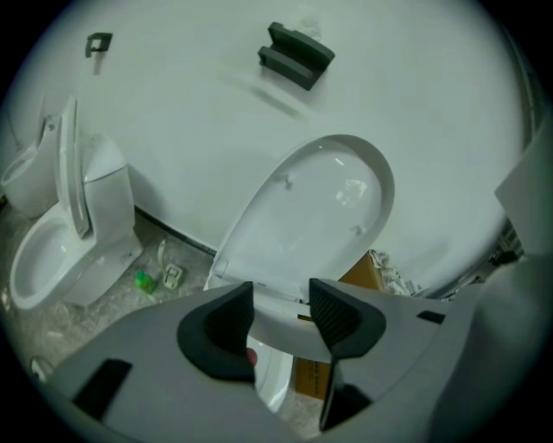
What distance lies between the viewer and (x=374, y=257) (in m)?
0.644

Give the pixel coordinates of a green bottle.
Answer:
[144, 280]

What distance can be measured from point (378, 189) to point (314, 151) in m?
0.196

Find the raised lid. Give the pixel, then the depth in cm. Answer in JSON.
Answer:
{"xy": [320, 215], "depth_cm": 32.2}

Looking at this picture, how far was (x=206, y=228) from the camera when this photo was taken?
677mm

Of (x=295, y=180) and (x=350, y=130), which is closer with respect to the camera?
(x=295, y=180)

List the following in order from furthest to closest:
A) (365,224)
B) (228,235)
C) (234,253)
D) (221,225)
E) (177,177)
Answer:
(221,225) → (177,177) → (234,253) → (365,224) → (228,235)

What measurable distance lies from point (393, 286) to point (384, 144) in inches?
28.99

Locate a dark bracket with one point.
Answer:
(295, 54)

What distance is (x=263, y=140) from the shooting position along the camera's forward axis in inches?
14.76

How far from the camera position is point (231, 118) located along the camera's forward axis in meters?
0.334

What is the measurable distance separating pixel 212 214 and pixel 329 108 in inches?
24.91

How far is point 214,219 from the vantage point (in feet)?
2.035

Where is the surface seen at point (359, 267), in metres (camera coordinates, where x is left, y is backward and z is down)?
(-0.462, -0.646, 0.271)

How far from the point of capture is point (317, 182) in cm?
27.7

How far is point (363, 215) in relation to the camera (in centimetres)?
32.0

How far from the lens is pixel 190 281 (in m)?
0.665

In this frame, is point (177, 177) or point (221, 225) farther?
point (221, 225)

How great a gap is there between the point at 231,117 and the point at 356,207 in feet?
1.485

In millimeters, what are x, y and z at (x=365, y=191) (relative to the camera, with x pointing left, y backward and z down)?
(-217, -285, -71)
